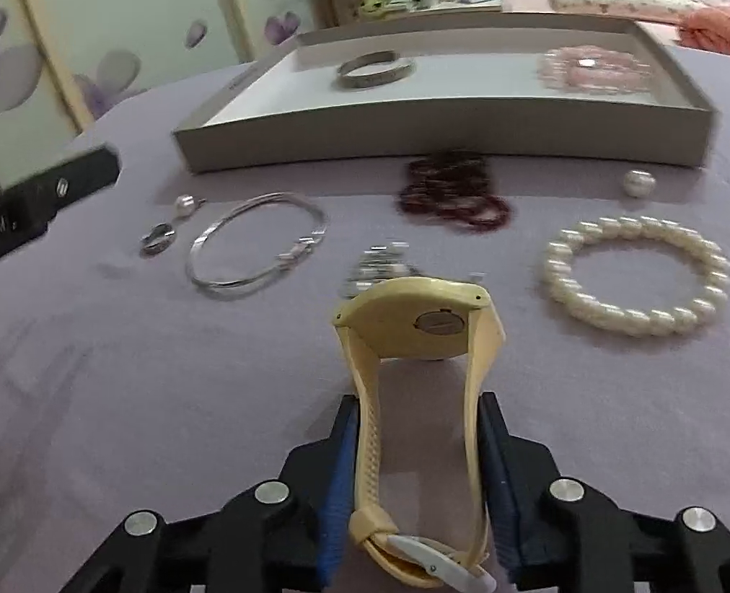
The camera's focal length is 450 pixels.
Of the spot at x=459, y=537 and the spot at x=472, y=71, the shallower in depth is the spot at x=459, y=537.
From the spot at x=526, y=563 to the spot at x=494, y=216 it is 0.15 metres.
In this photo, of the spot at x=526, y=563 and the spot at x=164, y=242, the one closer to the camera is the spot at x=526, y=563.
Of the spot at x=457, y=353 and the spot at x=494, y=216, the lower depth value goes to the spot at x=457, y=353.
